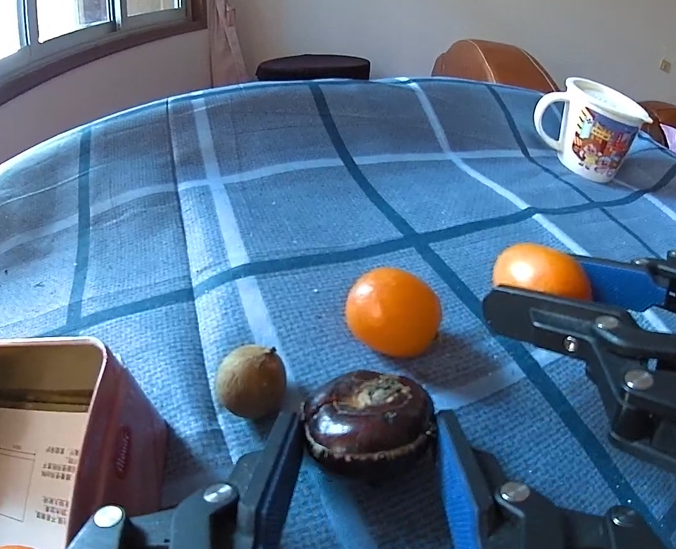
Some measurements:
closer to camera: the point at [157, 472] or the point at [321, 297]?
The point at [157, 472].
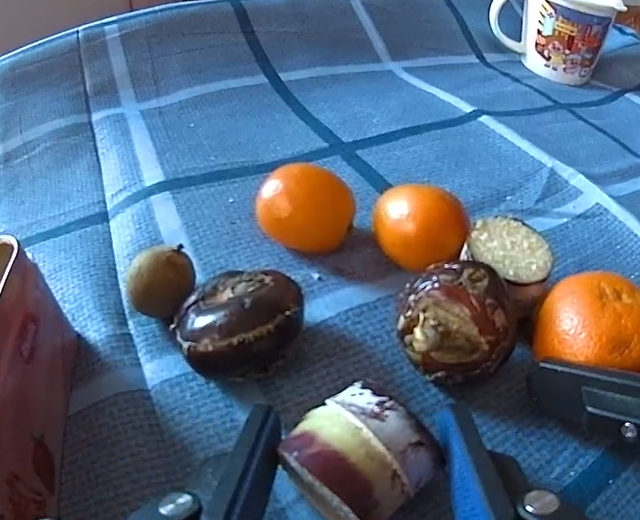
closer to camera: the point at [325, 325] or the point at [73, 100]?
The point at [325, 325].
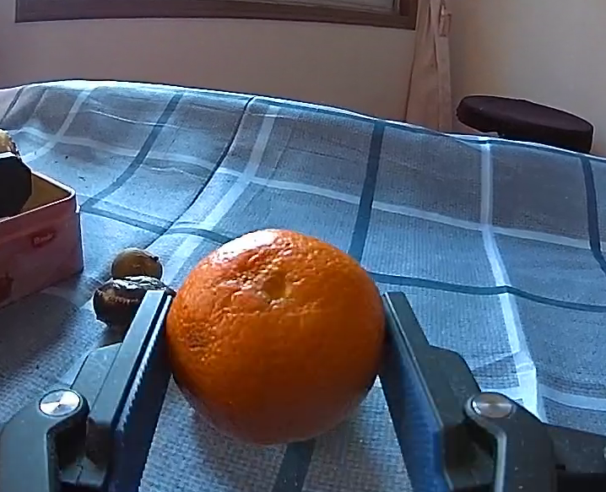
closer to camera: the point at [154, 180] or the point at [510, 42]?
The point at [154, 180].
